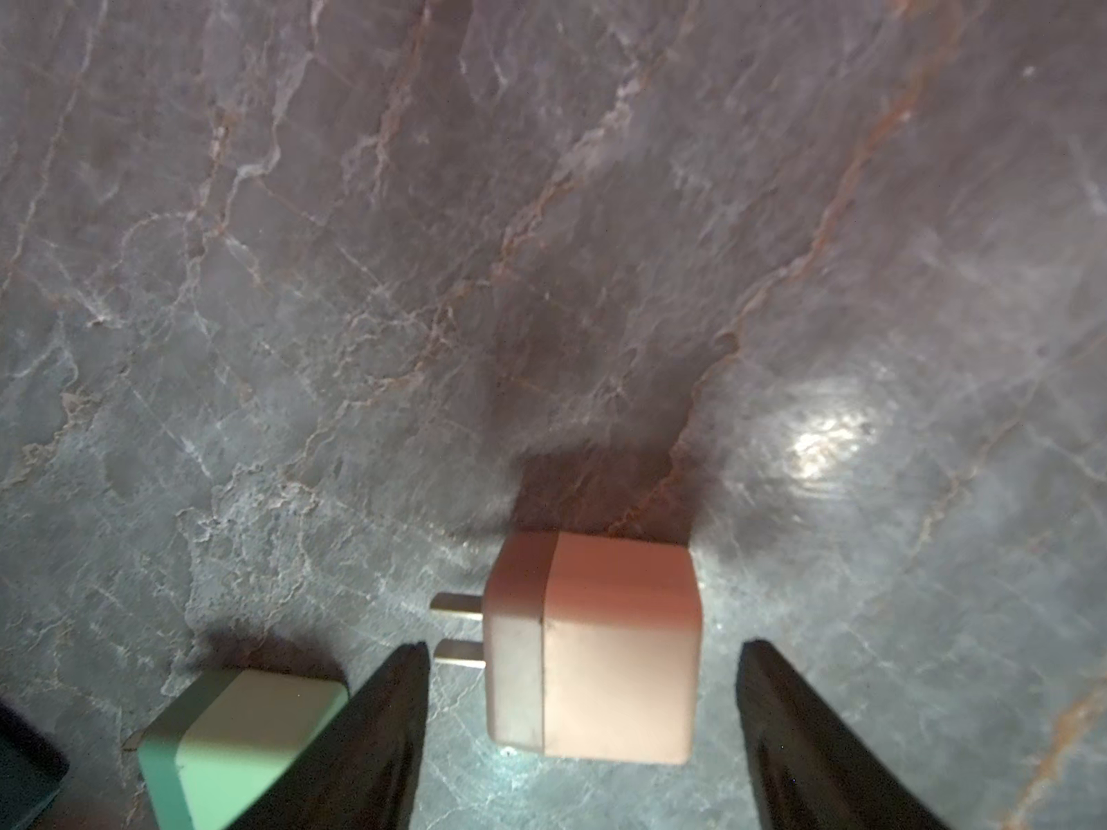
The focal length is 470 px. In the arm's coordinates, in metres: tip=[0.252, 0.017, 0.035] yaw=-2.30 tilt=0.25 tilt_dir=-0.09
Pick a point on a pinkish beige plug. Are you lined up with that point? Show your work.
Pinkish beige plug: pixel (617, 633)
Going straight down, the gripper lands at: (580, 668)
Error right in the picture ~ 0.008 m
Error up in the picture ~ 0.008 m
Picture right, in the arm's axes = (cos(yaw), sin(yaw)) = (cos(-2.30), sin(-2.30)) = (-0.666, -0.746)
Picture up, in the arm's axes = (-sin(yaw), cos(yaw)) = (0.746, -0.666)
Move = error right * picture right + error up * picture up = 0.008 * (-0.666, -0.746) + 0.008 * (0.746, -0.666) = (0.001, -0.011) m
Goal = tip + move = (0.252, 0.017) + (0.001, -0.011) = (0.253, 0.006) m
Distance to move = sqrt(0.001**2 + (-0.011)**2) = 0.011 m
Lined up (within 0.02 m)? 0.011 < 0.02, so yes
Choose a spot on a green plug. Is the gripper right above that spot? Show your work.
Green plug: pixel (236, 739)
Going straight down, the gripper lands at: (580, 668)
Error right in the picture ~ -0.091 m
Error up in the picture ~ -0.037 m
Picture right, in the arm's axes = (cos(yaw), sin(yaw)) = (cos(-2.30), sin(-2.30)) = (-0.666, -0.746)
Picture up, in the arm's axes = (-sin(yaw), cos(yaw)) = (0.746, -0.666)
Move = error right * picture right + error up * picture up = -0.091 * (-0.666, -0.746) + (-0.037) * (0.746, -0.666) = (0.033, 0.093) m
Goal = tip + move = (0.252, 0.017) + (0.033, 0.093) = (0.285, 0.110) m
Distance to move = sqrt(0.033**2 + 0.093**2) = 0.099 m
Lined up (within 0.02 m)? 0.099 >= 0.02, so no
